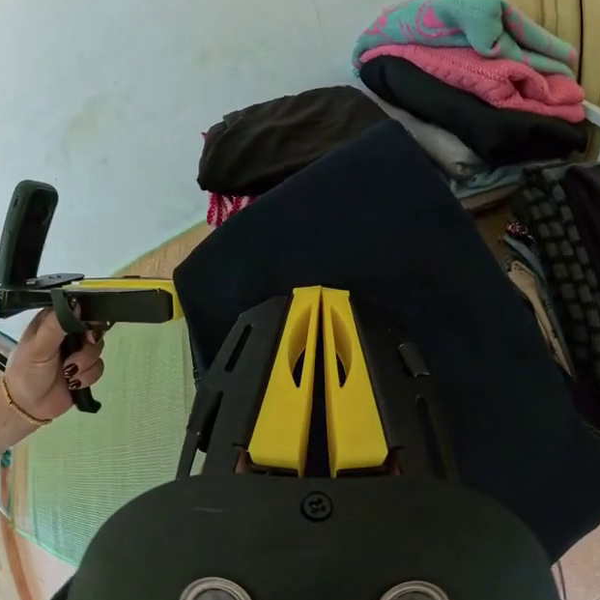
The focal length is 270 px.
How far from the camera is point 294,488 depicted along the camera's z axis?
49 mm

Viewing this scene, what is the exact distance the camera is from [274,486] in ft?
0.162

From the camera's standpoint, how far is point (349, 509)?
0.145 feet

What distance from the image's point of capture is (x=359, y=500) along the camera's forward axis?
0.150 ft

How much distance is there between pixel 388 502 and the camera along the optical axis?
0.145 feet
